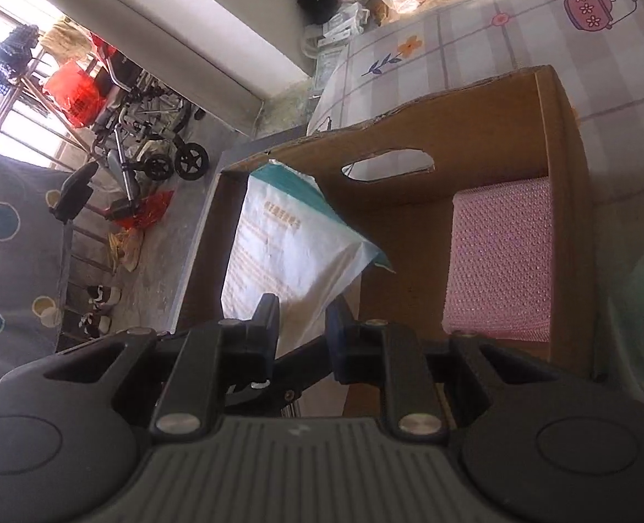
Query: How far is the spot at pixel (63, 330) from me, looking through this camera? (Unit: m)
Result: Approx. 2.12m.
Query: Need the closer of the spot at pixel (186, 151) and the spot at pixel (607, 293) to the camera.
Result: The spot at pixel (607, 293).
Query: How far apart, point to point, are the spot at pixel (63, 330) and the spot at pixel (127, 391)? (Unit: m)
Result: Approx. 2.61m.
